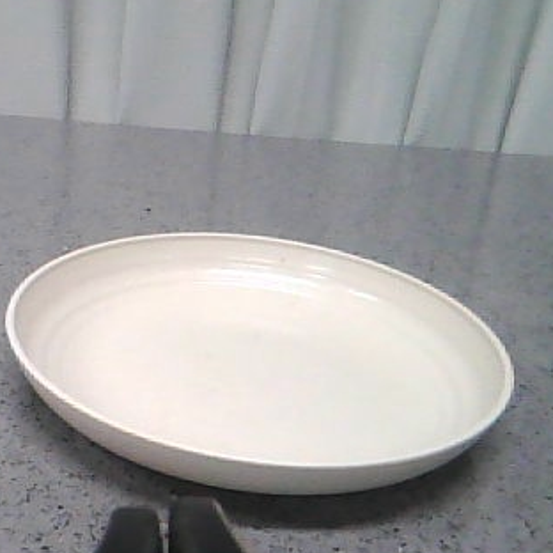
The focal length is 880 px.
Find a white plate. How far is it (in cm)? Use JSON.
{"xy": [256, 364], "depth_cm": 36.5}
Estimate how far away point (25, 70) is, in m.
0.733
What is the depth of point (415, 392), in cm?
35.0
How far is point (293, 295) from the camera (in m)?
0.419
